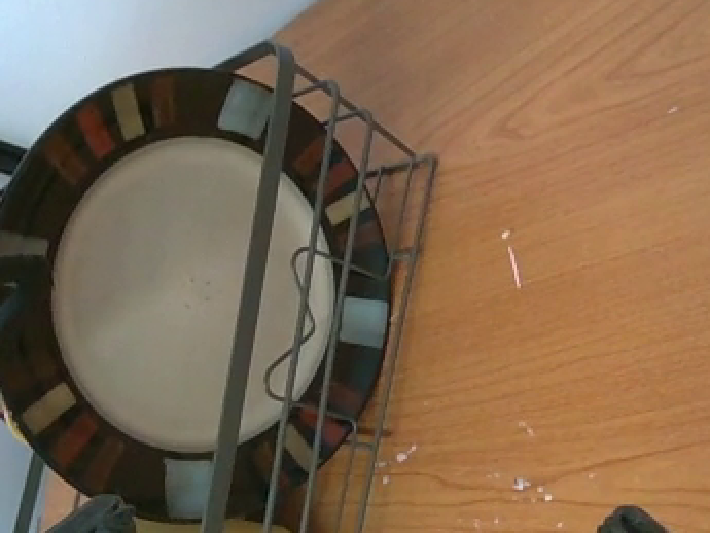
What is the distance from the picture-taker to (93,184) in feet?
1.230

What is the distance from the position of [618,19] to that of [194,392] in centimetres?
27.7

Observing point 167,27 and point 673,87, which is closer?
point 673,87

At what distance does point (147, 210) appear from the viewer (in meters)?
0.392

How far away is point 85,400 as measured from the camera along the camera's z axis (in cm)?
36.9

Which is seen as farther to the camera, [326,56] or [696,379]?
[326,56]

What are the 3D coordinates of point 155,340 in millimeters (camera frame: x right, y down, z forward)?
(-97, 36, 394)

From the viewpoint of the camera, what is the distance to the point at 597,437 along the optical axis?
0.341 meters

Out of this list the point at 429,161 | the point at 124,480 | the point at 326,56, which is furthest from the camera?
the point at 326,56

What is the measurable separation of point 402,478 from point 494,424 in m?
0.068

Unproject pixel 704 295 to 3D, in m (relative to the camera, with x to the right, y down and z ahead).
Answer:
(0.140, 0.011, 0.320)

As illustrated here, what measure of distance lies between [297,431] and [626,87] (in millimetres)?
240

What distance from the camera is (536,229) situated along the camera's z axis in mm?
398

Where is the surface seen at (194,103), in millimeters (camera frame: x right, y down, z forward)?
(-79, -80, 395)

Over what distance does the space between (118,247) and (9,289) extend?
5.8cm

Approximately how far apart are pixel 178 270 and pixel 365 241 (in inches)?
4.34

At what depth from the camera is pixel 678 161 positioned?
13.59 inches

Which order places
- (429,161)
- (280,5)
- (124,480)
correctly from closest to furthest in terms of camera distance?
1. (124,480)
2. (429,161)
3. (280,5)

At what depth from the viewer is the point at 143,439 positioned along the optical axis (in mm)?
383

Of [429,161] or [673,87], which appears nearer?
[673,87]

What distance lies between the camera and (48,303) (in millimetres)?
360

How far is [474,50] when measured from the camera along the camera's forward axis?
1.548 feet

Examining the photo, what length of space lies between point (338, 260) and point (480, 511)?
0.147 meters
